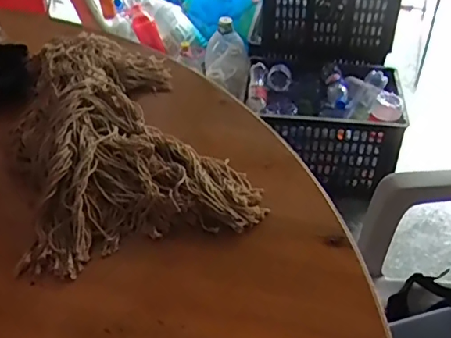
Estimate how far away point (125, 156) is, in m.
0.53
